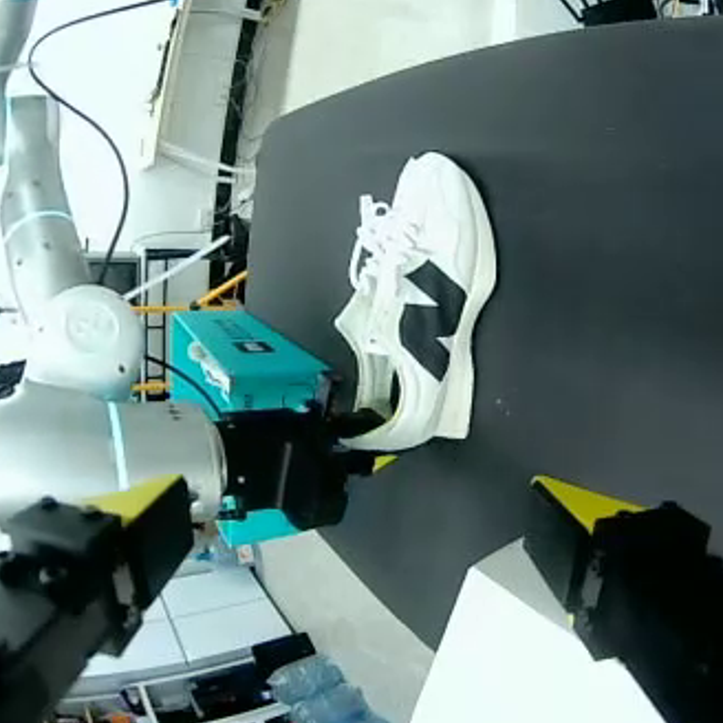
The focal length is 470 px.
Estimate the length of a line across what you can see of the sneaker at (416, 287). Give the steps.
Real size ≈ 28.6 cm
Edge pixels: (387, 452), (441, 155)
Size in the image = √((441 − 387)² + (452 − 155)²) = 302 px
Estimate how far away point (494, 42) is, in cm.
130.2
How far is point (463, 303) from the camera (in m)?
0.412
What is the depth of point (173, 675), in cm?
216.4
